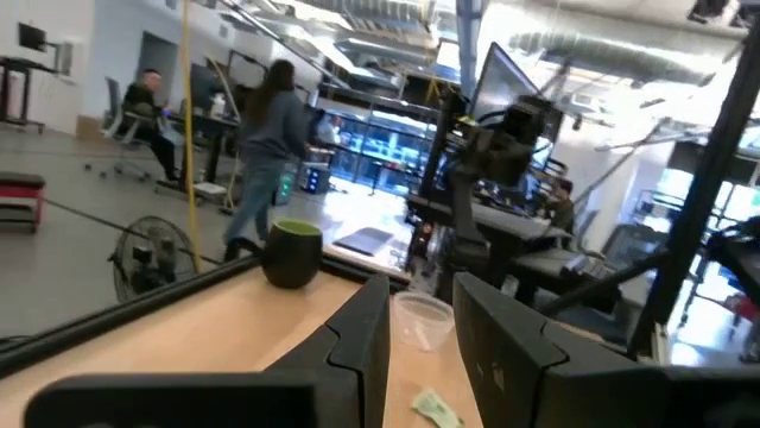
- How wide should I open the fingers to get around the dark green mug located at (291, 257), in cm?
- ~9.8 cm
